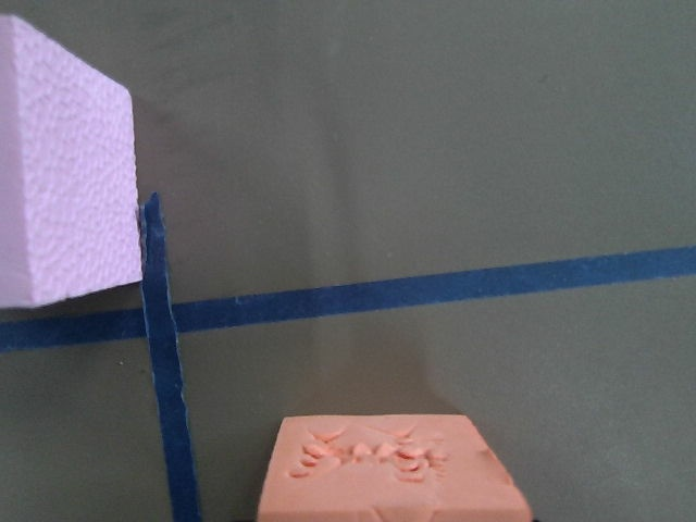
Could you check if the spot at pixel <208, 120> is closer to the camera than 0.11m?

No.

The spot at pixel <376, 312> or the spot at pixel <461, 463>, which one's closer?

The spot at pixel <461, 463> is nearer.

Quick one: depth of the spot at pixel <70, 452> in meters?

Close to 0.168m.

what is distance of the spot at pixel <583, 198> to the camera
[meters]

Its depth is about 0.168m.

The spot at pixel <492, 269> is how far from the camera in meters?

About 0.168m.

